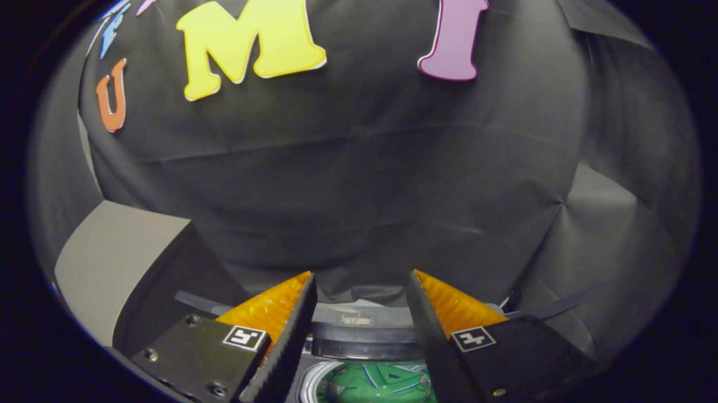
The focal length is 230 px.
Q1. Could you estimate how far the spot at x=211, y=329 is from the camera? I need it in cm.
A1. about 6.5 cm

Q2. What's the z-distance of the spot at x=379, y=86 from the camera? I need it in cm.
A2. about 39.8 cm

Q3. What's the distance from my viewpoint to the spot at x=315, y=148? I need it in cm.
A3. about 50.1 cm

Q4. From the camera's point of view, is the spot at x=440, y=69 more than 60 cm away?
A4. no

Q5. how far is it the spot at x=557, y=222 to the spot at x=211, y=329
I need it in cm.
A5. about 63.5 cm

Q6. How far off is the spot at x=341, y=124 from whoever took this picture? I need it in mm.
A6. about 460 mm

